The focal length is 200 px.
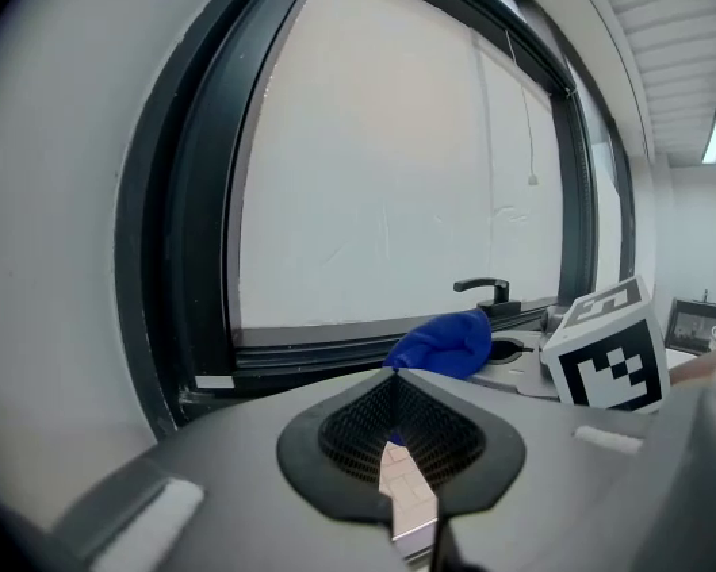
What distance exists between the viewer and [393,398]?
0.10 m

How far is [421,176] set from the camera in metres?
0.27

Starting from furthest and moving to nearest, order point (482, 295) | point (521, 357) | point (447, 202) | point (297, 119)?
point (482, 295)
point (447, 202)
point (297, 119)
point (521, 357)

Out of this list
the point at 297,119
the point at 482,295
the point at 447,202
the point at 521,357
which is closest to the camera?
the point at 521,357

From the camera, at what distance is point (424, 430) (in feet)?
0.26

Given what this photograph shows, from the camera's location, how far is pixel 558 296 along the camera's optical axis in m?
0.45

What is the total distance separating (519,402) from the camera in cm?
5.9

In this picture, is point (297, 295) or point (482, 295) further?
point (482, 295)

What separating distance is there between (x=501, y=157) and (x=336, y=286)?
42.3cm

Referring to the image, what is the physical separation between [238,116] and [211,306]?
15.4cm

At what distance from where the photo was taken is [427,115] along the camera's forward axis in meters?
0.26

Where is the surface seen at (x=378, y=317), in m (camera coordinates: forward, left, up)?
(0.285, -0.028, -0.044)

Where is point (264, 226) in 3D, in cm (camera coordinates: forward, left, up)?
(22.4, 10.9, 6.7)

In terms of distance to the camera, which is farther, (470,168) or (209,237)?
(470,168)

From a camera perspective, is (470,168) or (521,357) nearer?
(521,357)

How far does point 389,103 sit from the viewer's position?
0.24m

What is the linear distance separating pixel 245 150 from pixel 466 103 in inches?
15.70

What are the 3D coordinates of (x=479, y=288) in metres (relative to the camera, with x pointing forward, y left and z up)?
(0.337, -0.225, -0.007)

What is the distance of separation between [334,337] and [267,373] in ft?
0.26

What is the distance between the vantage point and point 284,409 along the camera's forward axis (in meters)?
0.07

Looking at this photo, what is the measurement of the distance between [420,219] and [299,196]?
6.68 inches

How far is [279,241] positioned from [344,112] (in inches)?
7.59

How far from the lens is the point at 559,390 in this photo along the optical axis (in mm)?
71
